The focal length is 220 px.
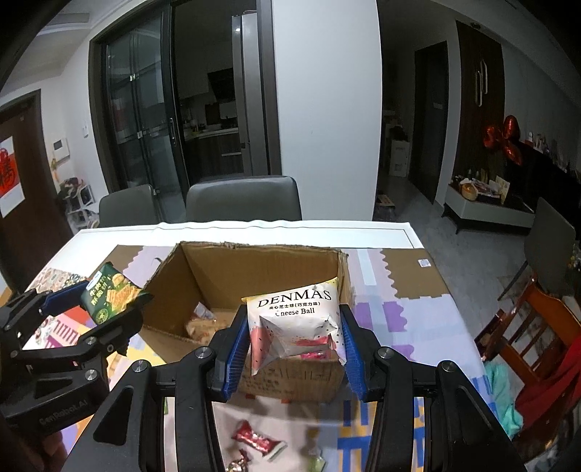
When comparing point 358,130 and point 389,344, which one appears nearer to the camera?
point 389,344

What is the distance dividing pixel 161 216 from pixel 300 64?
5.271 ft

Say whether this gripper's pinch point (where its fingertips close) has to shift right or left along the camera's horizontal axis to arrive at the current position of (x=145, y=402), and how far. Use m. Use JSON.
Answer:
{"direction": "left", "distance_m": 0.045}

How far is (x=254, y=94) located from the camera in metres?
1.154

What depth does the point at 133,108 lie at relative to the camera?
3.690 ft

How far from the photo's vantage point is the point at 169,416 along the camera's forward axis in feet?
0.714

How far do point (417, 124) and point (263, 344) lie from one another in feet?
11.578

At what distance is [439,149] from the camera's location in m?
2.072

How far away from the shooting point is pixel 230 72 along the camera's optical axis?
2.462m

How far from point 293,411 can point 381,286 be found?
11.21 inches

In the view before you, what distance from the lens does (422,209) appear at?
2.264 m

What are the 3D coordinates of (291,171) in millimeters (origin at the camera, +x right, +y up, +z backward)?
(-13, 481, -1312)

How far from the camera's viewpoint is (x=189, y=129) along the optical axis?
306.9 cm

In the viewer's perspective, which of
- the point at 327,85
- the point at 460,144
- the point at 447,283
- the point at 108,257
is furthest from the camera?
the point at 460,144

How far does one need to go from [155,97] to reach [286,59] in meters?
0.983

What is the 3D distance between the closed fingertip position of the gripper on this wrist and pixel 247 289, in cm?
21.6

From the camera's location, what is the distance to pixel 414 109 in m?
2.419

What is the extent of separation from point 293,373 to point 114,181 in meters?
2.159

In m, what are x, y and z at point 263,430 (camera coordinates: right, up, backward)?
(-0.040, -0.233, -0.218)

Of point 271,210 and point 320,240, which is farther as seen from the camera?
point 271,210

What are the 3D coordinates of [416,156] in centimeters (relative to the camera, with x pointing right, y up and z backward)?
(180.4, 138.0, -273.8)

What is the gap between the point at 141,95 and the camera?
107.5 cm

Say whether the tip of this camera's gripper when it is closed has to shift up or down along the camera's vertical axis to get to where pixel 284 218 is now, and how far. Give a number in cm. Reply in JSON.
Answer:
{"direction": "up", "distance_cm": 13.2}

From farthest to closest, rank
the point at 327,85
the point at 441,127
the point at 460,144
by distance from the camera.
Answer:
the point at 441,127
the point at 460,144
the point at 327,85

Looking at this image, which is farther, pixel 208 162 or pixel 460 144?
pixel 208 162

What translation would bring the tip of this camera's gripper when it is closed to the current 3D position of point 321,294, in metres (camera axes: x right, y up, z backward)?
(0.011, 0.016, 0.029)

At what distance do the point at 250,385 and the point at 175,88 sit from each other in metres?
1.719
